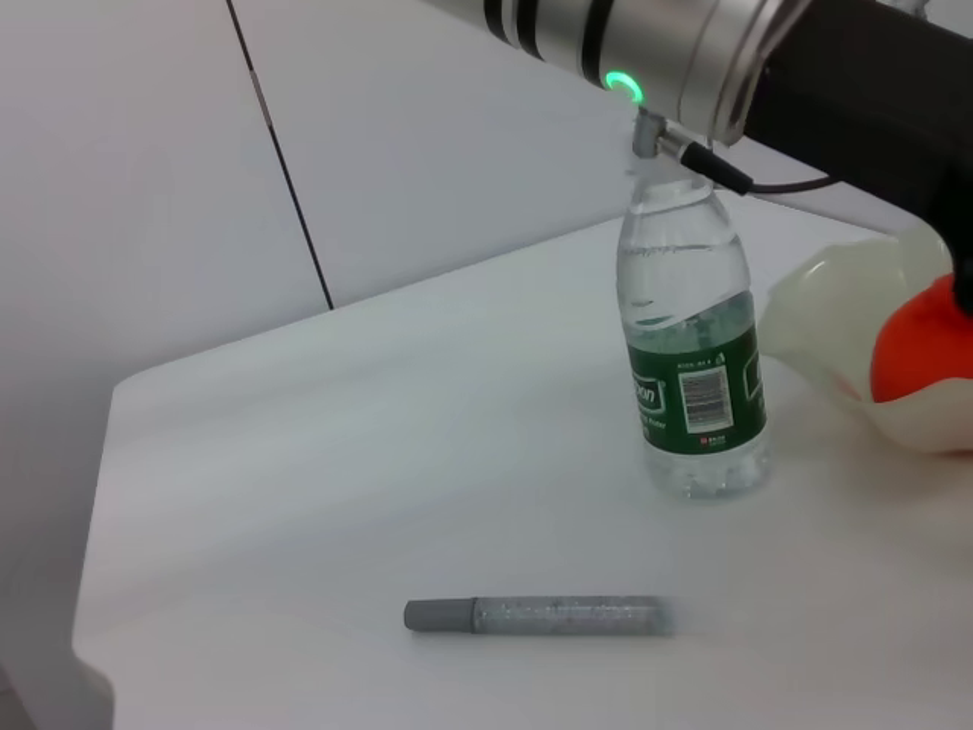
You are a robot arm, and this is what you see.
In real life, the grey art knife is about 114 mm long.
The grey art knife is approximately 15 mm in width.
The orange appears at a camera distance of 429 mm.
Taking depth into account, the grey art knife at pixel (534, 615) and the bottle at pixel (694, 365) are 128 mm apart.
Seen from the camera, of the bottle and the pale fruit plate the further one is the pale fruit plate.
